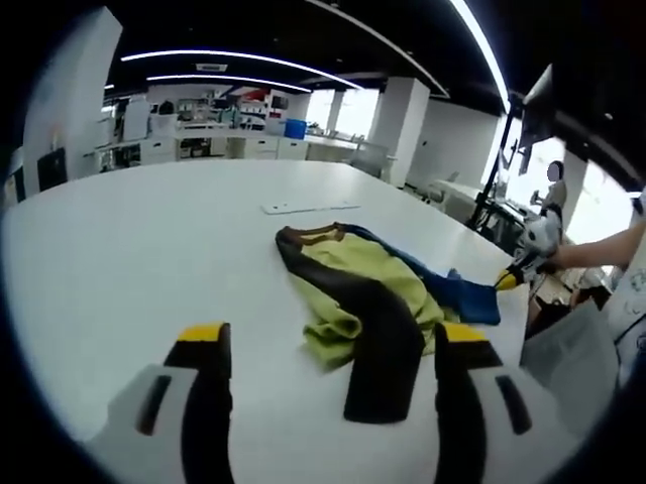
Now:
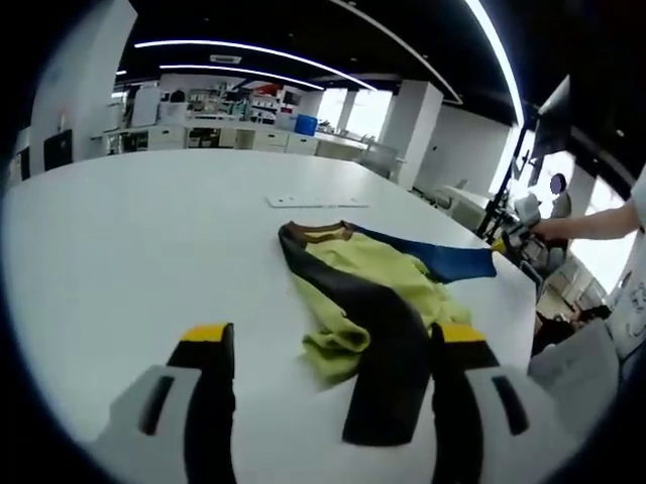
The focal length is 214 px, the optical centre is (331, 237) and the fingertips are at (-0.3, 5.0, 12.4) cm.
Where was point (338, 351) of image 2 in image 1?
[335, 338]
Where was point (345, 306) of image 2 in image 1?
[339, 298]
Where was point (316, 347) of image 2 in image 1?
[315, 336]
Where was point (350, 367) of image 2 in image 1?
[346, 352]
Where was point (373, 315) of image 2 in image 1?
[366, 307]
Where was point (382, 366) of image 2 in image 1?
[374, 349]
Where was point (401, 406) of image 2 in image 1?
[396, 385]
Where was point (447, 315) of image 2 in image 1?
[434, 303]
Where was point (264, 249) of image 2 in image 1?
[262, 253]
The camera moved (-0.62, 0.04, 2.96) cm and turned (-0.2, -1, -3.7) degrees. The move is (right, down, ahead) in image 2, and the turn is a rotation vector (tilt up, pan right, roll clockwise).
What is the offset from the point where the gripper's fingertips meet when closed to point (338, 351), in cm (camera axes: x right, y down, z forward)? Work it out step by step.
Same point in image 1: (335, 338)
Lens distortion: too large to triangulate
Depth by eye ≈ 18.1 cm
Right of the camera ≈ 0.6 cm
Down from the camera ≈ 10.8 cm
Offset = (right, down, depth) - fingertips = (0.6, 10.8, 18.1) - (-0.3, 5.0, 12.4) = (0.9, 5.8, 5.7) cm
Between the fingers? no
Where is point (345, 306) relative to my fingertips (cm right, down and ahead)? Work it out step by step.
Same point in image 1: (339, 298)
Lens distortion: small
Corrected for the turn = (339, 298) rotated by (0.2, 1, 3.7) degrees = (339, 298)
Shift in y = 298 - 306 = -8 px, too small to triangulate
Depth by eye ≈ 20.7 cm
Right of the camera ≈ 1.4 cm
Down from the camera ≈ 6.9 cm
Offset = (right, down, depth) - fingertips = (1.4, 6.9, 20.7) - (-0.3, 5.0, 12.4) = (1.7, 1.9, 8.3) cm
Between the fingers? no
